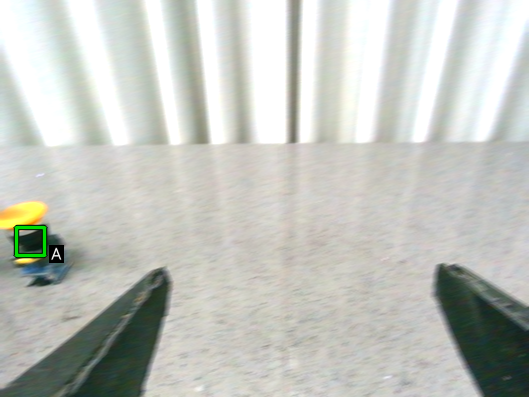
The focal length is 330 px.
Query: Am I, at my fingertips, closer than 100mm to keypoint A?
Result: no
